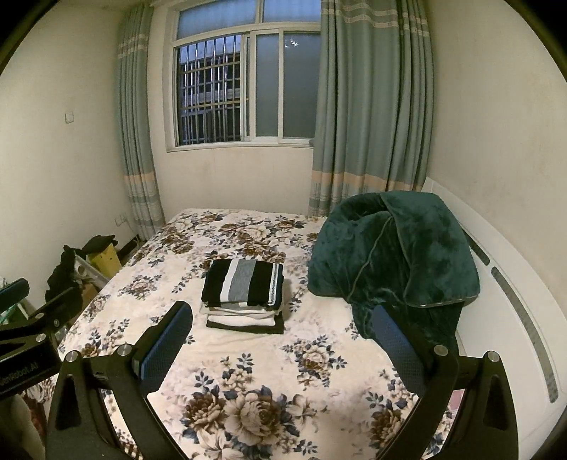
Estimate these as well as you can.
From the camera, how far is the surface at (360, 261)? Reply in plain English. Answer: Its depth is about 874 millimetres.
What's the depth of the surface at (447, 114) in this frame? Reply in plain English. Answer: It's 948 millimetres away.
The surface at (320, 93) or the surface at (358, 329): which one is nearer the camera? Reply in plain English. Answer: The surface at (358, 329).
What is the distance between the camera and the surface at (414, 365)? Reply in plain English. Answer: About 73 millimetres.
